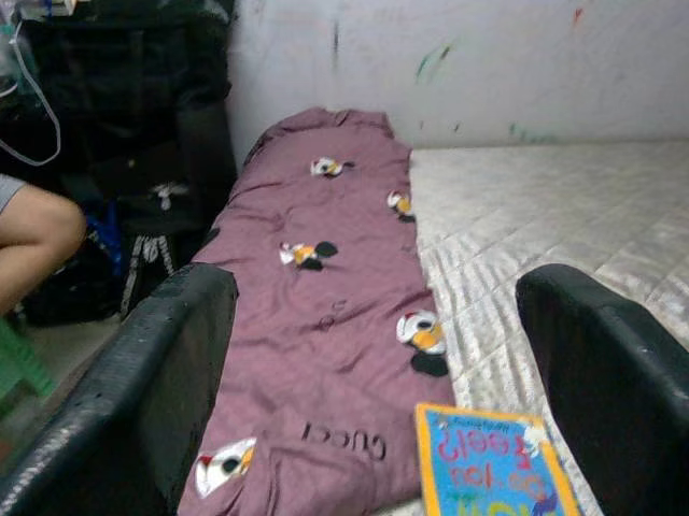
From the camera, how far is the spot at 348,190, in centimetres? Approximately 110.7 centimetres
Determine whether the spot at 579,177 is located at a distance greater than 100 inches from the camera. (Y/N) N
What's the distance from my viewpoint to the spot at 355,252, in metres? Approximately 0.873 metres
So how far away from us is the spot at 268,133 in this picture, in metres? Approximately 1.413 metres
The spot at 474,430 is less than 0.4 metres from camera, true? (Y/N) N
